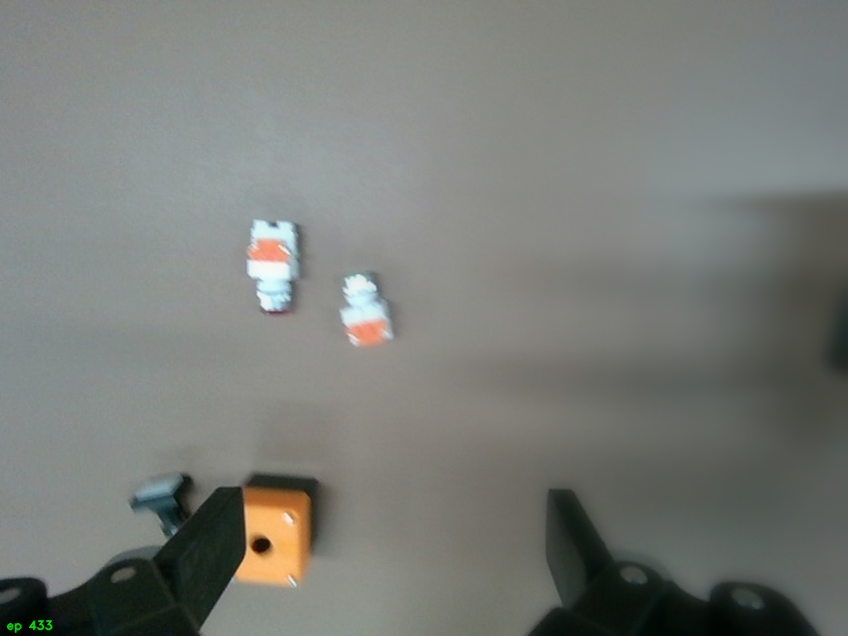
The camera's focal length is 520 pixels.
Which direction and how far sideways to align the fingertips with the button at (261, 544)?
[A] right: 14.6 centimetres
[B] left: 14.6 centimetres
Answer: B
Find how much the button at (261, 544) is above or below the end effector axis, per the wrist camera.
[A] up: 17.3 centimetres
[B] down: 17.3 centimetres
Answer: B
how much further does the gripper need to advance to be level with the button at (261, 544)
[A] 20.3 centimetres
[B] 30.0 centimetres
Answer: B
